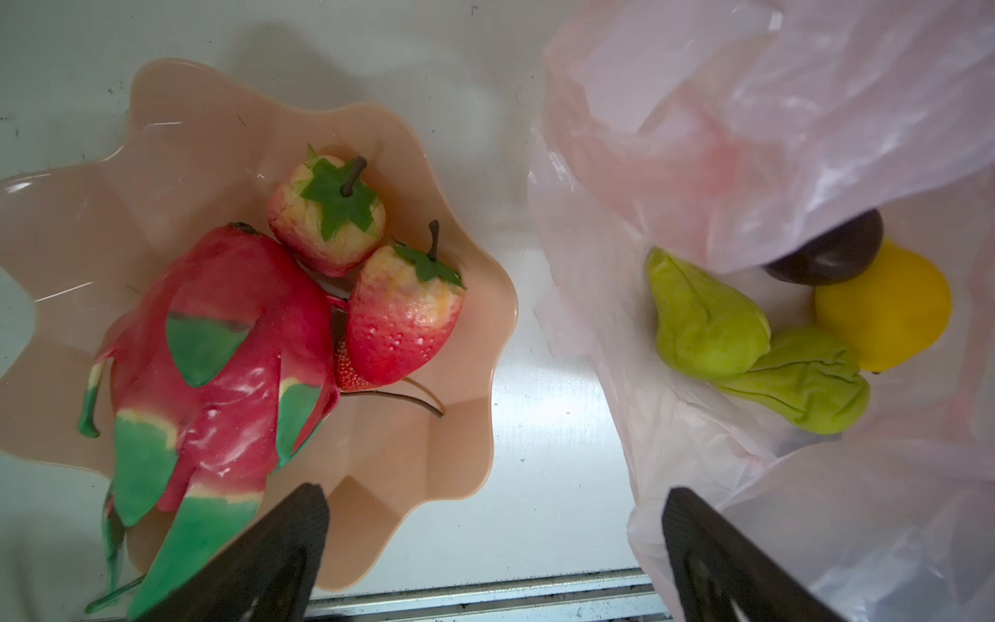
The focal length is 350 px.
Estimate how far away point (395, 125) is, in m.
0.164
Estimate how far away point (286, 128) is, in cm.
18.2
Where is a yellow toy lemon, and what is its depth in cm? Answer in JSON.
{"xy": [886, 312], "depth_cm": 22.7}
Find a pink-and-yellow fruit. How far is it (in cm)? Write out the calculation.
Location: (326, 210)
Endpoints: (295, 252), (361, 179)
Size in the image = sqrt((361 - 295)^2 + (252 - 179)^2) = 98 px
True size ≈ 4.6 cm
Depth = focal length * true size / size in the image = 350 * 4.6 / 98 = 16.4 cm
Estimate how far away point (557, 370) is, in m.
0.258
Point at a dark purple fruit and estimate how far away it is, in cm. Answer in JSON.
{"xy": [837, 255], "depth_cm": 21.2}
